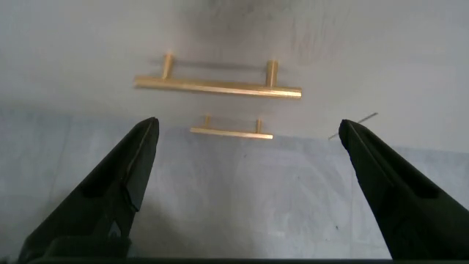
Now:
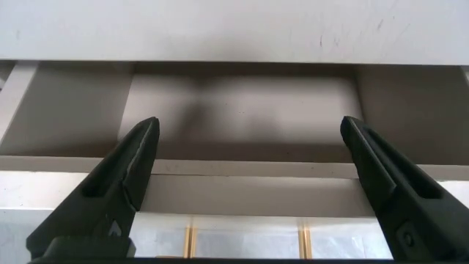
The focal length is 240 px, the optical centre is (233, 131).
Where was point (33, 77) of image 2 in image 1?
out of view
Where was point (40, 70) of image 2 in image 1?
out of view
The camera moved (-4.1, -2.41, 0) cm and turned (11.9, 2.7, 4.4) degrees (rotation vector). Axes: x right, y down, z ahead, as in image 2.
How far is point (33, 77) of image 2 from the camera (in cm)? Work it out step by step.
Same point in image 1: out of view, so can't triangulate
Depth: about 18.3 cm
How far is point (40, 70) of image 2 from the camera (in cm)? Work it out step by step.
Same point in image 1: out of view, so can't triangulate
Depth: about 19.0 cm
